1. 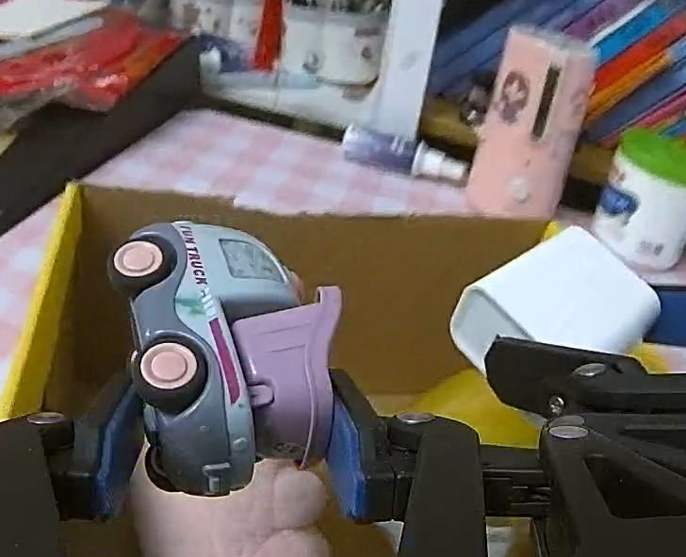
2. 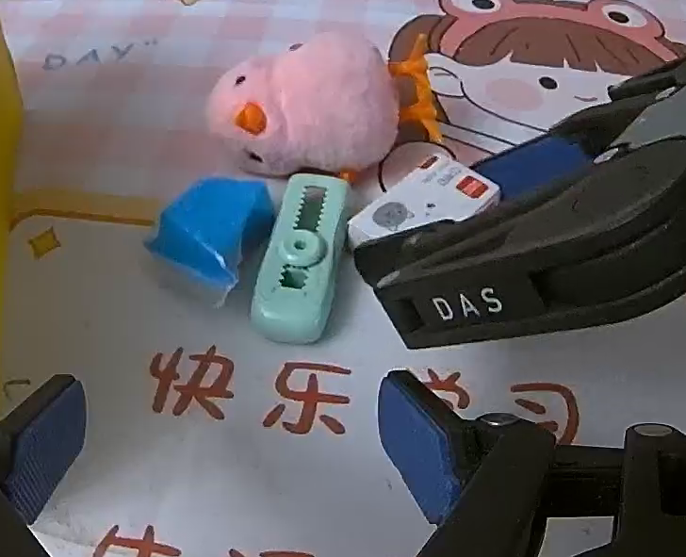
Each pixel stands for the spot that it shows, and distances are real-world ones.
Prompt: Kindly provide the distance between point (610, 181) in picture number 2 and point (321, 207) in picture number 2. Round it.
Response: 12 cm.

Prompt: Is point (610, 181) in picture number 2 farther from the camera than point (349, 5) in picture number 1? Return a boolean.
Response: False

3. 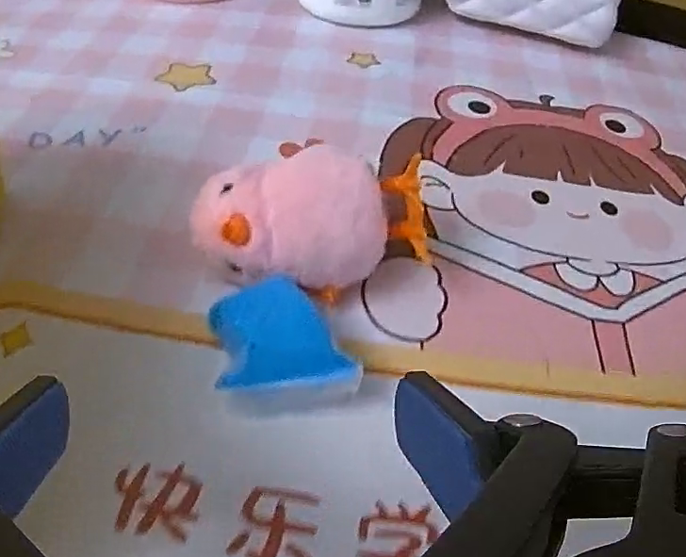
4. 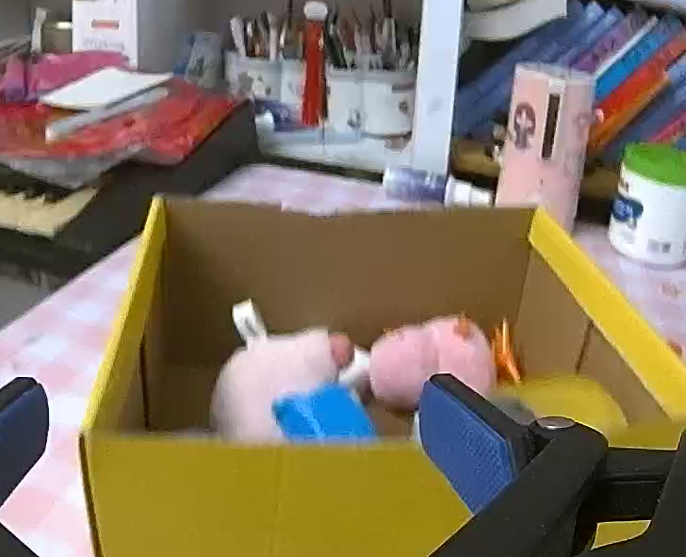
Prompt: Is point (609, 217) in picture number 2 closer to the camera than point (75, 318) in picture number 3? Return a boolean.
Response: True

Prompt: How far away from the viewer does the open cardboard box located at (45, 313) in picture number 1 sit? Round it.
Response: 23 cm.

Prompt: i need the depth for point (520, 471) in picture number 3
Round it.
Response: 9 cm.

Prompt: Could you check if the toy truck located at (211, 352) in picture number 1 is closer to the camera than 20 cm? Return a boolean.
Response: True

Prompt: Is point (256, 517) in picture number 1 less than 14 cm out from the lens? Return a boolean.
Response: False

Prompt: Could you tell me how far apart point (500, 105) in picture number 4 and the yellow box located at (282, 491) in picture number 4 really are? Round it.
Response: 67 cm.

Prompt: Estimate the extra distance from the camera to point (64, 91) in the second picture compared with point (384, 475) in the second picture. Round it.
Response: 12 cm.

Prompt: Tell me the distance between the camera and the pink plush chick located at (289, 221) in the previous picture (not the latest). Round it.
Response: 25 cm.

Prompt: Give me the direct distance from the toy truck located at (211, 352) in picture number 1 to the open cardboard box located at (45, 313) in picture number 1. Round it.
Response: 13 cm.

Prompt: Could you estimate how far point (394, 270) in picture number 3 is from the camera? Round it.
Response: 29 cm.

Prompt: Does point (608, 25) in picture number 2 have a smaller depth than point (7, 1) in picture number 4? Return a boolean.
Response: True

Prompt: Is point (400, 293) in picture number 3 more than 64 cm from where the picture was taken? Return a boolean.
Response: False

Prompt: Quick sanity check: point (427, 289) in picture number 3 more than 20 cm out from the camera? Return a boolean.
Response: True

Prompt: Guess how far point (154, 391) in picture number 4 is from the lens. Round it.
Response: 37 cm.

